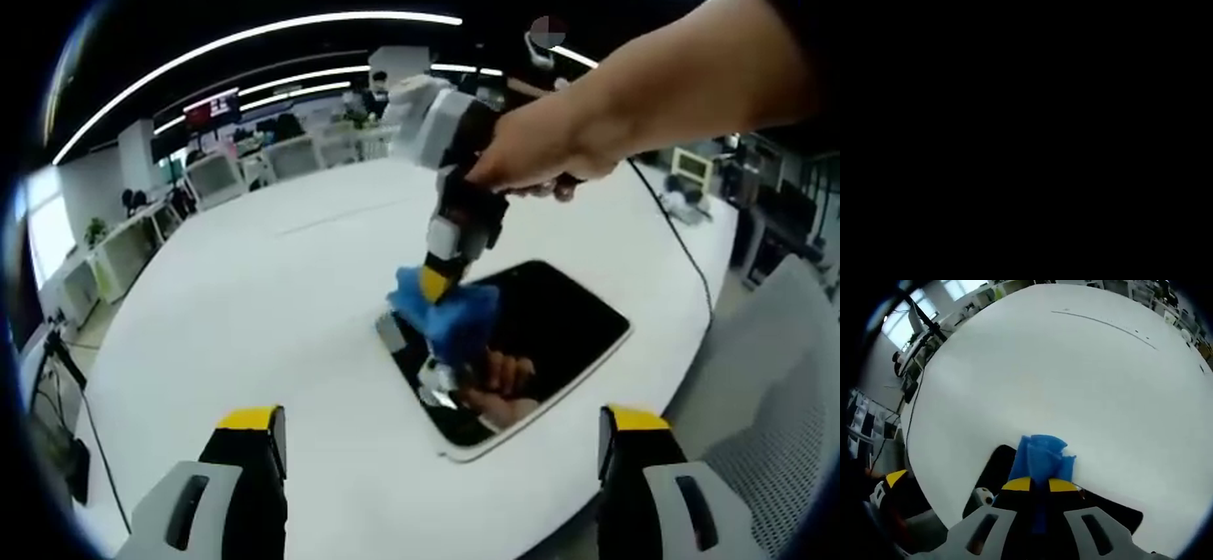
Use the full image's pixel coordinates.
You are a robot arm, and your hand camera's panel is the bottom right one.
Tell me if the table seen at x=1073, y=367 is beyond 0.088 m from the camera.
Yes

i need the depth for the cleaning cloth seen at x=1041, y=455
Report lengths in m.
Approximately 0.101 m.

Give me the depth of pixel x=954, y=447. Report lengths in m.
Its depth is about 0.172 m.

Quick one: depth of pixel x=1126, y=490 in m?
Maybe 0.102 m.

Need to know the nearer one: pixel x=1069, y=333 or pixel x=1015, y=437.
Closer: pixel x=1015, y=437

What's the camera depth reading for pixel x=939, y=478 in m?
Its depth is about 0.163 m.

